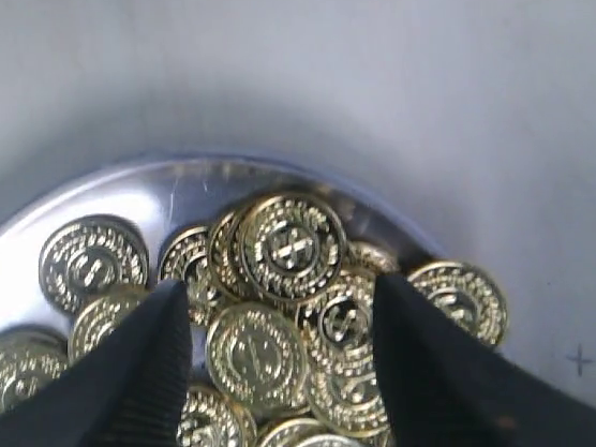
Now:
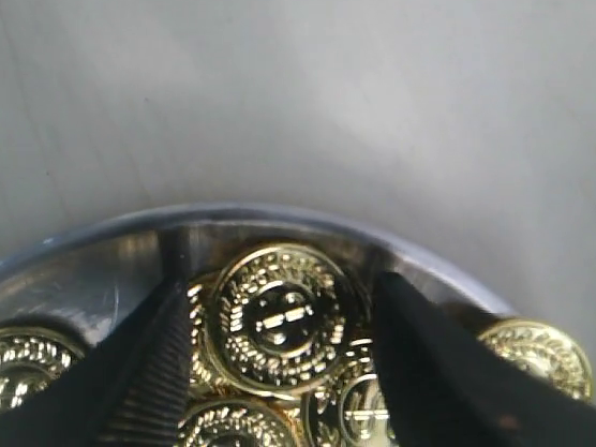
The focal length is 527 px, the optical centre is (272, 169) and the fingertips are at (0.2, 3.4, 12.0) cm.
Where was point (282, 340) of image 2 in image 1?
[291, 265]
